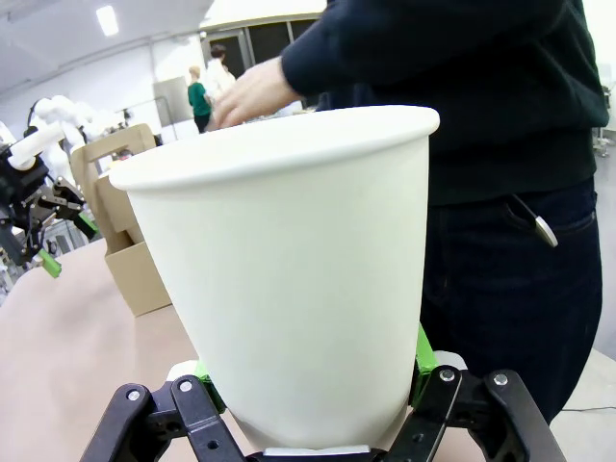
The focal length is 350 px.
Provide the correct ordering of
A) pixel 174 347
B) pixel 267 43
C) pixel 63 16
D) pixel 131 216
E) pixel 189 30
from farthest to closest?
1. pixel 267 43
2. pixel 189 30
3. pixel 63 16
4. pixel 131 216
5. pixel 174 347

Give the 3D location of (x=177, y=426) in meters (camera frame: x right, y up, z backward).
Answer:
(-0.040, -0.058, -0.092)

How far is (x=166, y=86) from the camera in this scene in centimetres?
491.1

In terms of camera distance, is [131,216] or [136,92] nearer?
[131,216]

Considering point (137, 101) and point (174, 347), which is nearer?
point (174, 347)

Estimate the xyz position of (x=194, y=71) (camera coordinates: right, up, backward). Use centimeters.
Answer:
(-144.6, 212.2, -395.0)

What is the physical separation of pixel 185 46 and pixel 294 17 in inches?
76.64

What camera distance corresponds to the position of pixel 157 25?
4.171 meters

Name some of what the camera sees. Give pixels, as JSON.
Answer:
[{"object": "cup", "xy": [288, 279]}]

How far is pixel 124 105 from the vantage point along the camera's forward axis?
4.770 metres

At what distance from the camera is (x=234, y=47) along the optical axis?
16.979 ft

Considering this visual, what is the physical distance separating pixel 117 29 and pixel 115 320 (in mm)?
5051

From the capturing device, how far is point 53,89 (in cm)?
412.6

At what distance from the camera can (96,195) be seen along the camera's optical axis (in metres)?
0.405

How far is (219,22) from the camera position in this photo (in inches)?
187.31

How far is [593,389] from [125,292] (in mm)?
1555

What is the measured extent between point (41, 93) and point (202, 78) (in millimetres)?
2880

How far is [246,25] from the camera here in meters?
5.050
